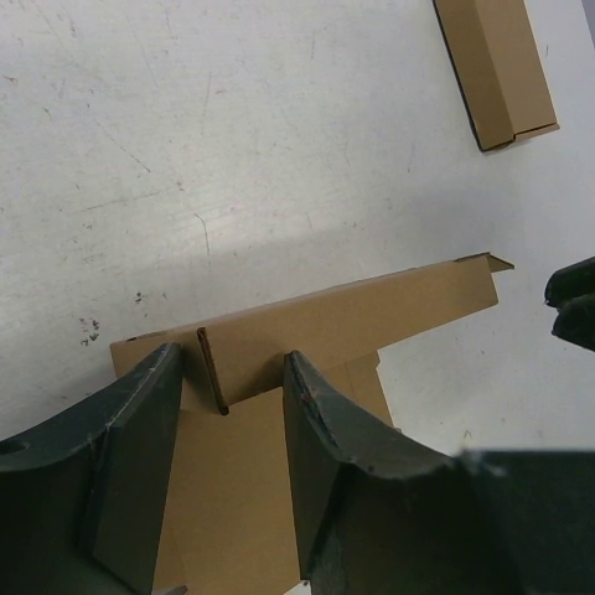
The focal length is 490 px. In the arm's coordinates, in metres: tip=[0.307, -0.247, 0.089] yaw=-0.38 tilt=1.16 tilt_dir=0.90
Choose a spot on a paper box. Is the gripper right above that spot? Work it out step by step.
Paper box: at (348, 325)
Where the gripper would land: (230, 359)
Gap right in the picture ≈ 0.043 m
Gap up in the picture ≈ 0.014 m
Picture right, in the arm's axes = (cos(yaw), sin(yaw)) = (cos(-0.38), sin(-0.38)) = (0.929, -0.371)
Picture up, in the arm's axes = (-sin(yaw), cos(yaw)) = (0.371, 0.929)
Move = gap right × picture right + gap up × picture up = 0.043 × (0.929, -0.371) + 0.014 × (0.371, 0.929) = (0.045, -0.003) m
Goal = tip + move = (0.307, -0.247) + (0.045, -0.003) = (0.352, -0.250) m
Distance to move = √(0.045² + (-0.003)²) = 0.045 m
Lined up (within 0.02 m)? 0.045 ≥ 0.02, so no
